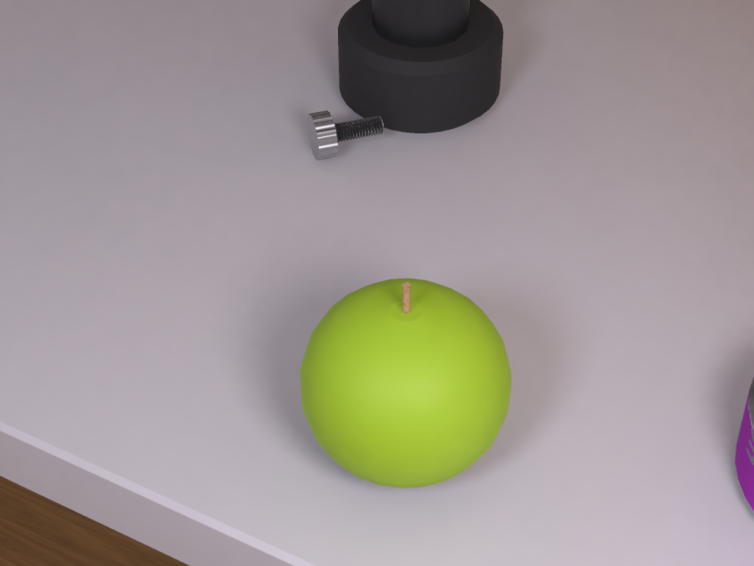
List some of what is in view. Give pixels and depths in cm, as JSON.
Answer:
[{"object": "bolt", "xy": [333, 133], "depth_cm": 57.8}]

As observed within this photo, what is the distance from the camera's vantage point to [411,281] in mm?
448

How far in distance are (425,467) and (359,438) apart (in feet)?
0.072

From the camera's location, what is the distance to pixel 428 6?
0.575 meters

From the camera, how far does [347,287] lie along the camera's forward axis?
1.742ft

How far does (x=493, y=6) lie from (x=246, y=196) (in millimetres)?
179

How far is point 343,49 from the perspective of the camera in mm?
596

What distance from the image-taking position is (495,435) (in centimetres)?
44.1

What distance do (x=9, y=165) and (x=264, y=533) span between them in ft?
0.724

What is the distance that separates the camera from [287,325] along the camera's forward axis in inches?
20.31

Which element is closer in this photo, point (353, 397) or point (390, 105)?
point (353, 397)

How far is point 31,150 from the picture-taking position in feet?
1.952

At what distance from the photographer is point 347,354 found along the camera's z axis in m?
0.427

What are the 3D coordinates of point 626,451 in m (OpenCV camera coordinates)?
(0.081, 0.055, 0.471)

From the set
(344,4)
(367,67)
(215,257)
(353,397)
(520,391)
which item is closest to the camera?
(353,397)

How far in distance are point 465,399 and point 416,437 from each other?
0.060ft

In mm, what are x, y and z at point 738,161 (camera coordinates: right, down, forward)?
(147, -49, 587)

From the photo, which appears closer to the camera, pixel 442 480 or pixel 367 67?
pixel 442 480
